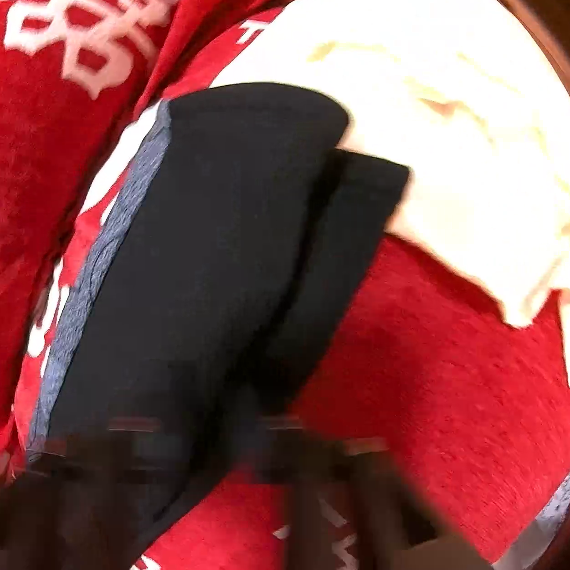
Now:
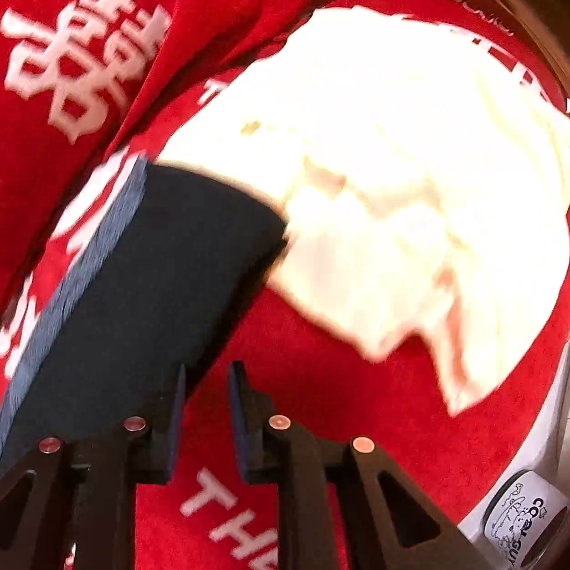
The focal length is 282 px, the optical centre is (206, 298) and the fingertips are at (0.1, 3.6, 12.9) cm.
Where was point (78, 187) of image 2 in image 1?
[107, 150]
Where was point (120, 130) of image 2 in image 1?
[150, 82]
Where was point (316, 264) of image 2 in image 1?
[441, 209]
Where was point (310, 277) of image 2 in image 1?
[438, 225]
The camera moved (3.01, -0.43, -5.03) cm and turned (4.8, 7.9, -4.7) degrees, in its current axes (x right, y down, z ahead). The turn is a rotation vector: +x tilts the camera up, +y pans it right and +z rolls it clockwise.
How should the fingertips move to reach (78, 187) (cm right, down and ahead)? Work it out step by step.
Same point in image 1: (107, 150)
Lens distortion: too large to triangulate
Depth by eye ≈ 27.7 cm
Right of the camera ≈ -14.5 cm
Down from the camera ≈ -12.6 cm
From the fingertips = (right, down, depth) − fingertips = (-14.5, -12.6, 27.7) − (0.1, 3.6, 12.9) = (-14.6, -16.2, 14.8) cm
Between the fingers? no
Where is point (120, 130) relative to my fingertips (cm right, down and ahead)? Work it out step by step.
Same point in image 1: (150, 82)
Lens distortion: too large to triangulate
Depth by eye ≈ 25.2 cm
Right of the camera ≈ -9.2 cm
Down from the camera ≈ -18.0 cm
From the fingertips = (right, down, depth) − fingertips = (-9.2, -18.0, 25.2) − (0.1, 3.6, 12.9) = (-9.3, -21.6, 12.3) cm
Between the fingers? no
